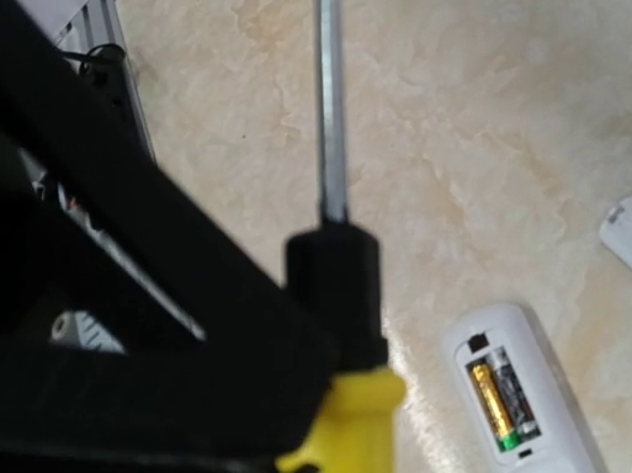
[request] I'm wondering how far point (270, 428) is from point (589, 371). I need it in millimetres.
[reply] approx. 251 millimetres
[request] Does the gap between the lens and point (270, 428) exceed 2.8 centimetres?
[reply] yes
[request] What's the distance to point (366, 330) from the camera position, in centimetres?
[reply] approx. 7.8 centimetres
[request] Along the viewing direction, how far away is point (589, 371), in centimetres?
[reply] approx. 27.5 centimetres
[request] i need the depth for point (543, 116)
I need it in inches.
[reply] approx. 12.7 inches
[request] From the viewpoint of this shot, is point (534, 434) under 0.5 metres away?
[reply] yes
